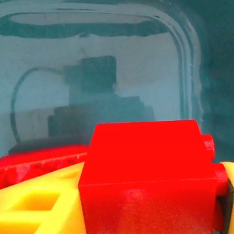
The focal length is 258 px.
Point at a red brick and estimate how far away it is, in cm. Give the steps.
Position in the image: (144, 174)
Edge pixels: (80, 177), (227, 177)
Size in the image = 227 - 80 = 147 px
Physical size ≈ 4.3 cm
Distance = focal length * physical size / size in the image = 258 * 4.3 / 147 = 7.5 cm
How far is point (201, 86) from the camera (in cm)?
15.7
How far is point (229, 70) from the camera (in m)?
0.14
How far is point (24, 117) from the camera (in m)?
0.14
